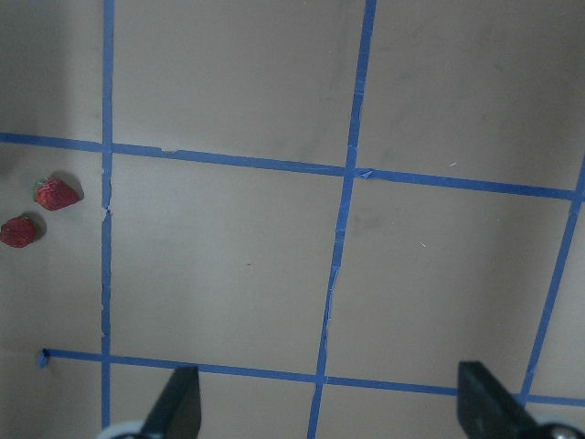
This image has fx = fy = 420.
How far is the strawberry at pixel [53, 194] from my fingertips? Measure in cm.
35.4 cm
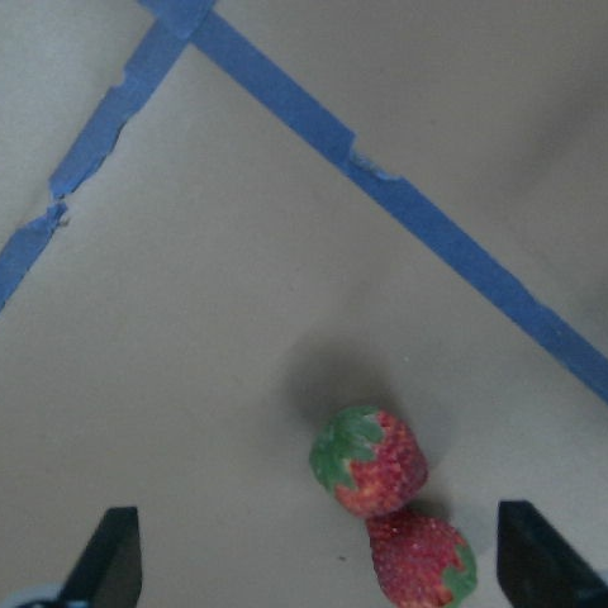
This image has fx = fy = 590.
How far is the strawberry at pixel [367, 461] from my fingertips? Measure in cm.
2.1 cm
